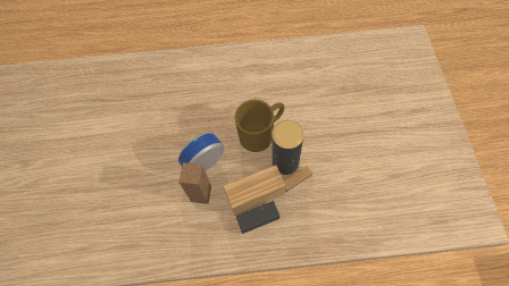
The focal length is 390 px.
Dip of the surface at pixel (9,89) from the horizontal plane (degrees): 0
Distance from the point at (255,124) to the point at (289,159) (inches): 5.9
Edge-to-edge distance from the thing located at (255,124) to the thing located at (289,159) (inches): 0.7
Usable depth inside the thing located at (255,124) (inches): 3.3
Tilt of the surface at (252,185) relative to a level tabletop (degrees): 0
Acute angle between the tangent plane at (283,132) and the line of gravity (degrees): 90
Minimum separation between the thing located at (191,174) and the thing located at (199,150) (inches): 0.3
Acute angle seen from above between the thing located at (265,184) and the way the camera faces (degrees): 72
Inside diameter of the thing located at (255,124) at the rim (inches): 2.6
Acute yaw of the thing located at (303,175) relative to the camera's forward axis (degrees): 61
